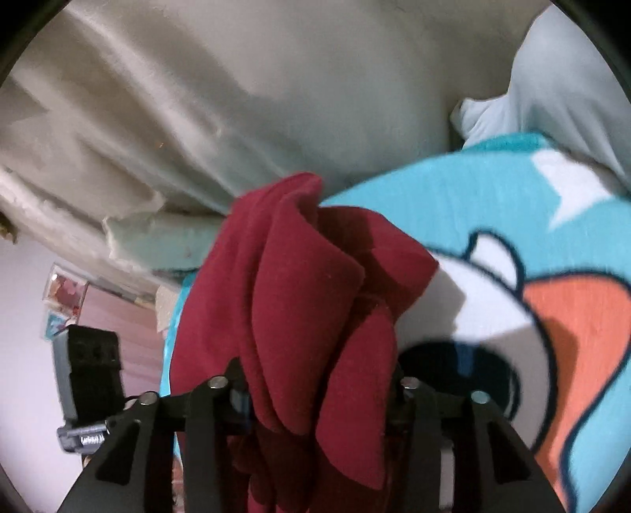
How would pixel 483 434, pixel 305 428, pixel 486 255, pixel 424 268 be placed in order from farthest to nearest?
pixel 486 255 > pixel 424 268 > pixel 305 428 > pixel 483 434

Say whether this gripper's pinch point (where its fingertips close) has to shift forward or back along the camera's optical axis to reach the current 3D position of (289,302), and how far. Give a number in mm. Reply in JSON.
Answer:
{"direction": "back", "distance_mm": 49}

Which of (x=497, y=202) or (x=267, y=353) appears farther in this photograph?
(x=497, y=202)

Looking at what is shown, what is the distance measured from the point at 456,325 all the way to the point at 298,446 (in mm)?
146

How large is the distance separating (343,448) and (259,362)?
0.043 m

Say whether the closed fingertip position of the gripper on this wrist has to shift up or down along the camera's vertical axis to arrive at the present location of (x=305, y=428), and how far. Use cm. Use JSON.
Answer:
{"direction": "down", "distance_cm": 2.2}

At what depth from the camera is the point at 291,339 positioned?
0.078 metres

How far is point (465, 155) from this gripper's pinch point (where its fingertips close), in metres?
0.241

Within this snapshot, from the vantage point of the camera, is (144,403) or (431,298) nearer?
(144,403)

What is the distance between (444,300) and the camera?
0.575 ft

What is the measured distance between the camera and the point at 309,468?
0.245 ft

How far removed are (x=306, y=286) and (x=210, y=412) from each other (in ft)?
0.173

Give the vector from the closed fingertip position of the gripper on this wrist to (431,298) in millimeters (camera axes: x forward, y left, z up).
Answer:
(55, -100, 10)

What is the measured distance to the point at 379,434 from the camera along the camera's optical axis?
0.199ft

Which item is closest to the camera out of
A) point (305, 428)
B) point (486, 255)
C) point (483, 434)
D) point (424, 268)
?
point (483, 434)

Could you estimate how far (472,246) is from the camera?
0.172 m

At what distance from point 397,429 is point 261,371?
0.171ft

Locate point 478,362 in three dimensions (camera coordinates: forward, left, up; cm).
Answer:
(13.4, -12.1, -6.9)

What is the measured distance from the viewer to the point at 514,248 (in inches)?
5.61

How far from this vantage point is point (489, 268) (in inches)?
6.09

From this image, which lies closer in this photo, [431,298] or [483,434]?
[483,434]

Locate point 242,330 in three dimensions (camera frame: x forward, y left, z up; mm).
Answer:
(88, 26, -24)

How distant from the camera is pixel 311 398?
78 millimetres

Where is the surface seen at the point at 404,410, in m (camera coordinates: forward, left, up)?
(0.067, -0.032, -0.048)

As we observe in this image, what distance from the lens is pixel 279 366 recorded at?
3.01 inches

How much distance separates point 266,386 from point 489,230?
202 millimetres
